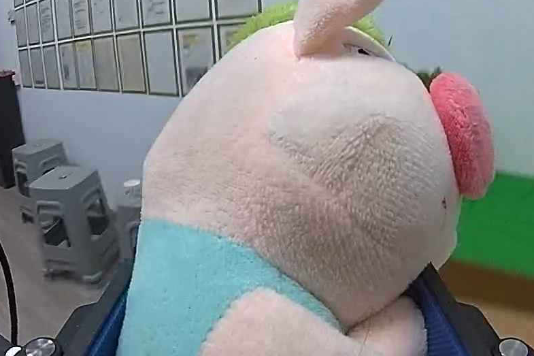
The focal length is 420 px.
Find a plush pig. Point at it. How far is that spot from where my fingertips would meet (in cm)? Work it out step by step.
Where the fingertips would meet: at (274, 266), depth ~ 12.9 cm
Plush pig: at (308, 176), depth ~ 8.3 cm
Forward = object depth - fingertip depth = 8.3 - 12.9 = -4.6 cm
Right of the fingertips ~ 0.6 cm
Down from the fingertips ~ -3.2 cm
Distance = sqrt(forward**2 + right**2 + down**2) = sqrt((-4.6)**2 + 0.6**2 + (-3.2)**2) = 5.6 cm
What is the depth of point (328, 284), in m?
0.084
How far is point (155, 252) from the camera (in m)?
0.089
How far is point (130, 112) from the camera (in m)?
2.213
